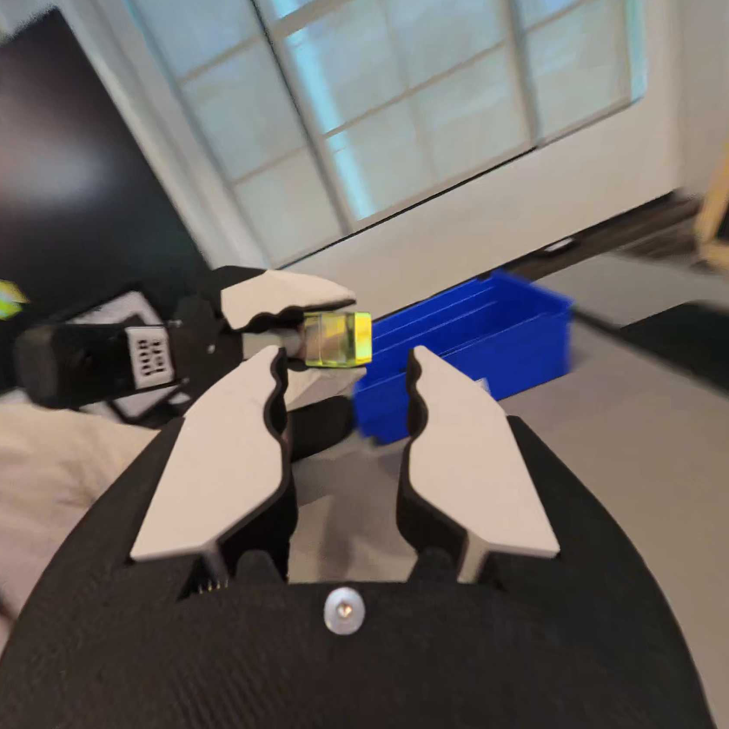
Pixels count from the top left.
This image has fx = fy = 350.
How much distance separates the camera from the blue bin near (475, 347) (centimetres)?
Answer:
42.4
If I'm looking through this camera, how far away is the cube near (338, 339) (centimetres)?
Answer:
16.1
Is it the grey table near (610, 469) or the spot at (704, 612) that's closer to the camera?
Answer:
spot at (704, 612)
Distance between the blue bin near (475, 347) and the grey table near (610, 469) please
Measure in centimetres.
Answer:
17.7
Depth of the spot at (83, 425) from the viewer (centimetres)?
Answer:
37.8
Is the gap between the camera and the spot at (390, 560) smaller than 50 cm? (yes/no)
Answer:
yes
